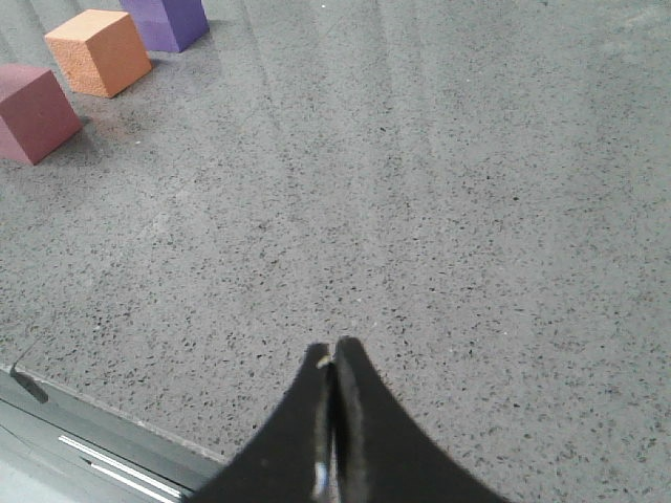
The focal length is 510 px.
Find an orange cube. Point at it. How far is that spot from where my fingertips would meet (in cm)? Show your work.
Where the fingertips would meet: pixel (345, 381), depth: about 11.7 cm
Orange cube: pixel (99, 51), depth: about 48.7 cm
Forward = object depth - fingertip depth = 48.7 - 11.7 = 37.0 cm
Right of the fingertips: about -22.1 cm
Down from the fingertips: about -20.7 cm
Total distance = sqrt(forward^2 + right^2 + down^2) = sqrt(37.0^2 + (-22.1)^2 + (-20.7)^2) = 47.8 cm
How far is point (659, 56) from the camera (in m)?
0.433
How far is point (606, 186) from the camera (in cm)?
33.3
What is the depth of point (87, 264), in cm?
35.1
